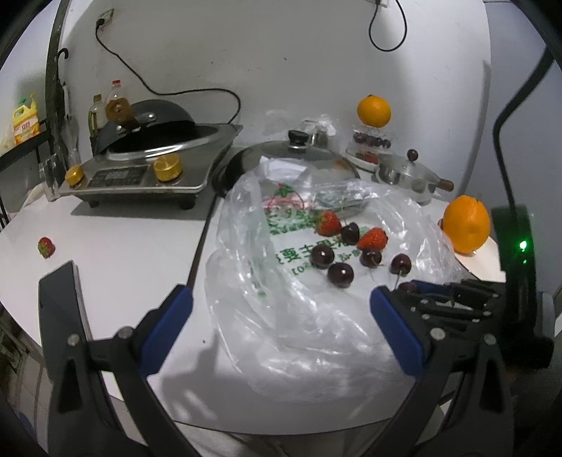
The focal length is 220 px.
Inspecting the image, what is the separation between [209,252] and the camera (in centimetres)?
25.2

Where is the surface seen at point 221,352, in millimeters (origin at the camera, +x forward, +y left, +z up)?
(155, 49, -105)

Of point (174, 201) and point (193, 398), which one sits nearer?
point (193, 398)

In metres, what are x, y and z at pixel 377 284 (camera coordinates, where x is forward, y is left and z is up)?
(0.228, -0.114, -0.067)

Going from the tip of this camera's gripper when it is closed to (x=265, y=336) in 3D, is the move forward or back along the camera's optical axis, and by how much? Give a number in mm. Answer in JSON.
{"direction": "forward", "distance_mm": 29}

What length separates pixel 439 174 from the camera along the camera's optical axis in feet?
2.293

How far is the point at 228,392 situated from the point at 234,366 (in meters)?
0.023

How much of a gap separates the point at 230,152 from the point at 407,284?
1.812 feet

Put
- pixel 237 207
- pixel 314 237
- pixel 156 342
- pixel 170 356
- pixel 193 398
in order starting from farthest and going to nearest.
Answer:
pixel 314 237 → pixel 237 207 → pixel 170 356 → pixel 193 398 → pixel 156 342

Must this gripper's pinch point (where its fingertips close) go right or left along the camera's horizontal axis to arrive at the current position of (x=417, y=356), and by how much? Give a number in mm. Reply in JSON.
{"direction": "right", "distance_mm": 51}

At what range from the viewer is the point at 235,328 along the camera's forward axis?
16.1 centimetres

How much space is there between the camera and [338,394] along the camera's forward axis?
126 mm

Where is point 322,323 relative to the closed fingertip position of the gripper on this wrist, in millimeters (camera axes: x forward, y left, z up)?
(20, -33, -38)

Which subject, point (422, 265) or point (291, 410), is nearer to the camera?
point (291, 410)

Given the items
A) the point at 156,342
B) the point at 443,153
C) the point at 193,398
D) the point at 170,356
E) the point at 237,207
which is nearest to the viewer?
the point at 156,342

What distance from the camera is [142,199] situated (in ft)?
1.002

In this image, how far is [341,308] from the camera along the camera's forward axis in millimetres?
198

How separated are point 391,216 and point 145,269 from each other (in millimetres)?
341

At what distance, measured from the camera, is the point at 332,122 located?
0.523 metres

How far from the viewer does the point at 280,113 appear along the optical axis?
610 mm

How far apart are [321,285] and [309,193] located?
135 mm

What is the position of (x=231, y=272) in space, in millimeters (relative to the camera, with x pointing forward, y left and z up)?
(186, 43, -41)

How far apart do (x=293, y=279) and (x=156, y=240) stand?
0.665 feet

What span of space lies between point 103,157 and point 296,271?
0.435m

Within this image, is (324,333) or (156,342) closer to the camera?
(156,342)

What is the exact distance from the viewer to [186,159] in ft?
0.977

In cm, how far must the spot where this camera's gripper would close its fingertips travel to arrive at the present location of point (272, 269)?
4.2
